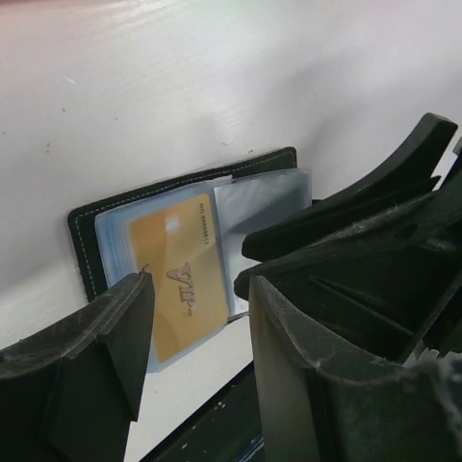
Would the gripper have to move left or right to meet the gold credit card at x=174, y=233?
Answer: Looks like left.
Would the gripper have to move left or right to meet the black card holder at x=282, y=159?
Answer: Looks like right.
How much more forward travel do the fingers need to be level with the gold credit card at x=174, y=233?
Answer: About 0.062 metres along the axis.
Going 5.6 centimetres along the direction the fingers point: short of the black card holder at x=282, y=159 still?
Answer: Yep.
